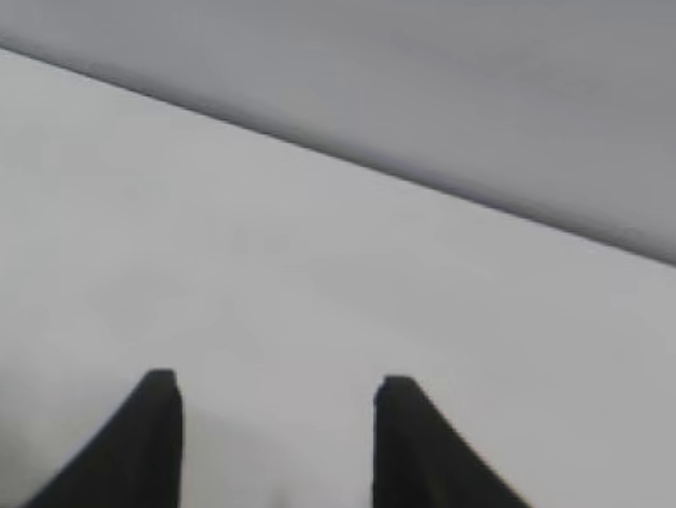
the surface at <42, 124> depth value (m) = 0.444
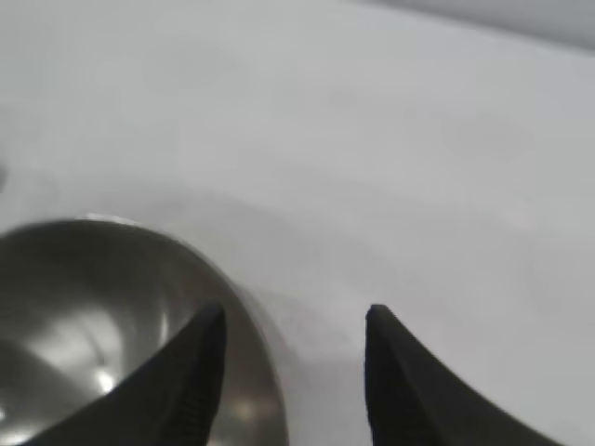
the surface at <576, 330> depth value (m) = 0.283
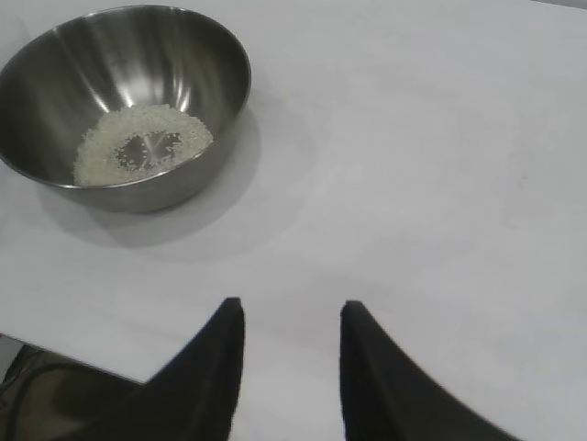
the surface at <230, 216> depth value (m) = 0.384
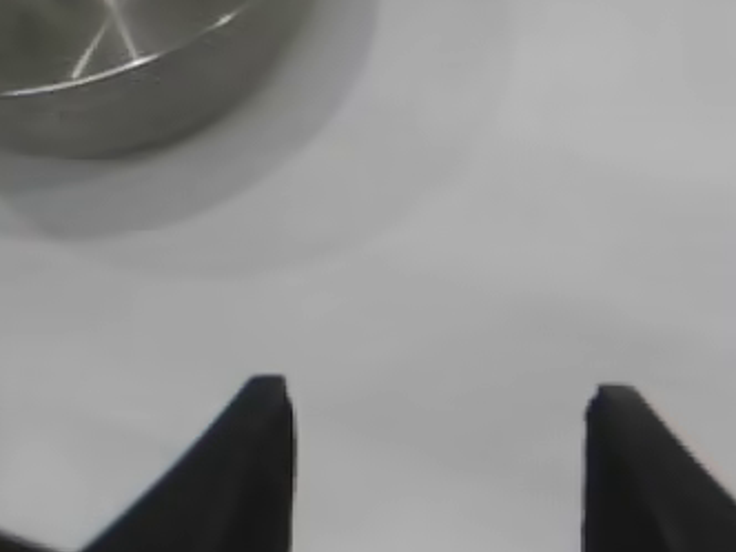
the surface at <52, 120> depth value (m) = 0.336
